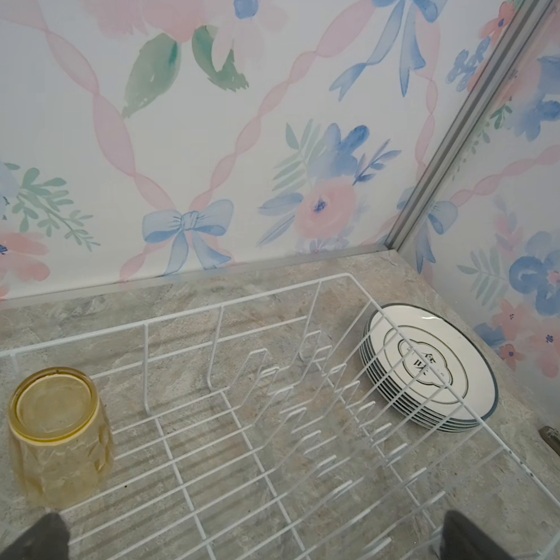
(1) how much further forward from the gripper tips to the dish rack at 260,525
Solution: 192 millimetres
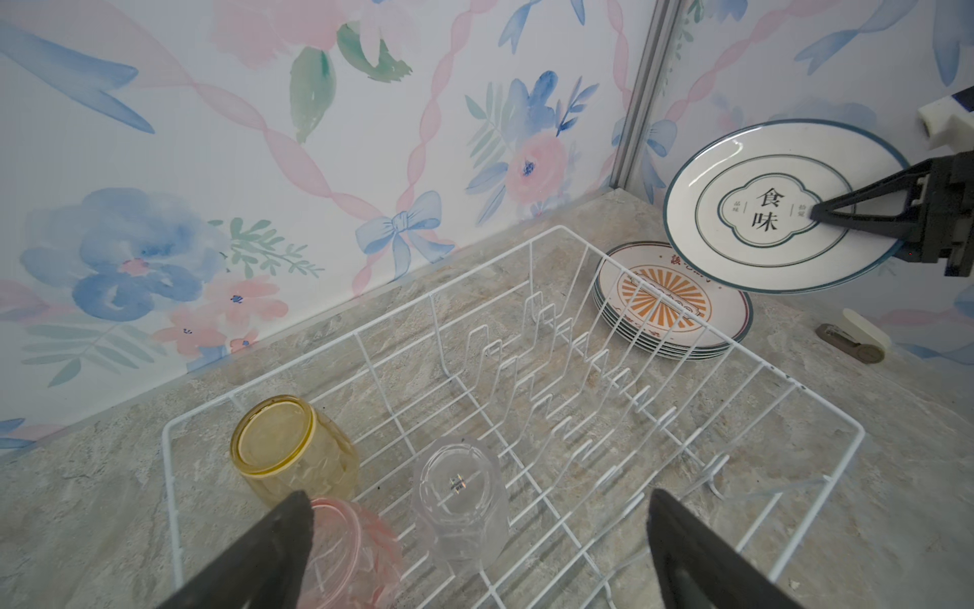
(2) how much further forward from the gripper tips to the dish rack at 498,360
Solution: 307 millimetres
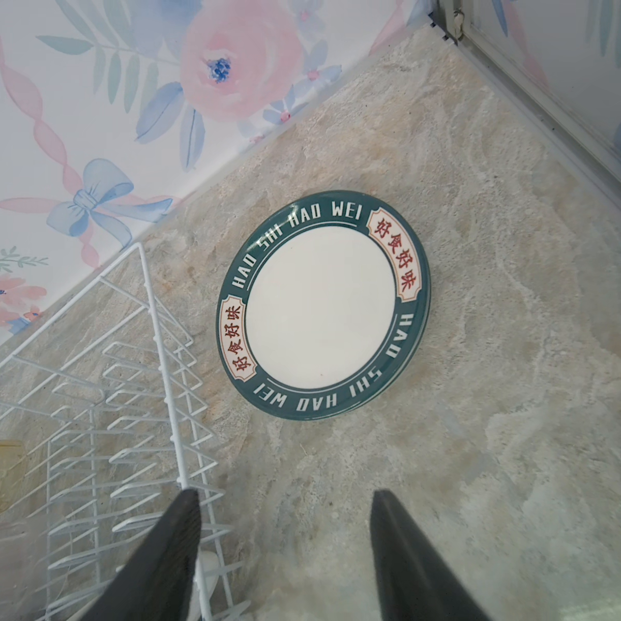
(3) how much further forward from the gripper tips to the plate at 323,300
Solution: 230 millimetres
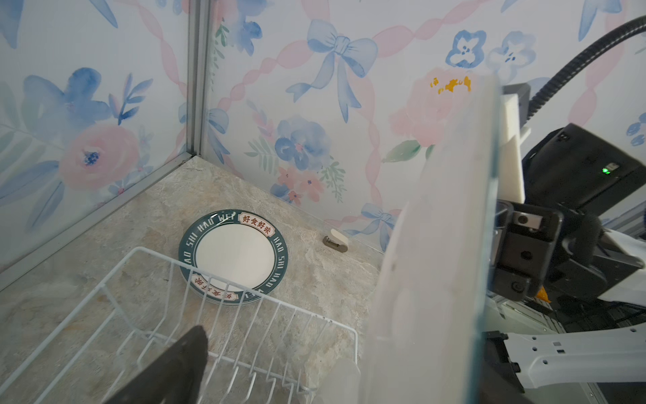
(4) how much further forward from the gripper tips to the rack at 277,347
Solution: 186 millimetres
